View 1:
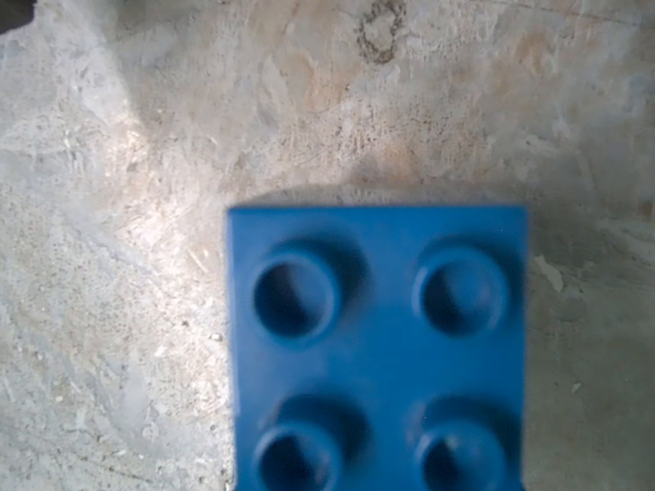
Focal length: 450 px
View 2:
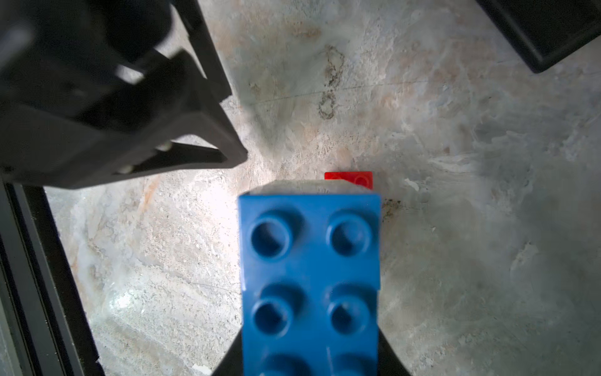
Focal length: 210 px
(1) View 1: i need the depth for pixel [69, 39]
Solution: It's roughly 13.3 cm from the lens.
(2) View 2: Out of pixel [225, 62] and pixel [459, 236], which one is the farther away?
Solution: Pixel [225, 62] is more distant.
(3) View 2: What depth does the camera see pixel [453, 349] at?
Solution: The camera is 13.8 cm from pixel [453, 349].
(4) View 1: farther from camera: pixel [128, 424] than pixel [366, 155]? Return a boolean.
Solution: True
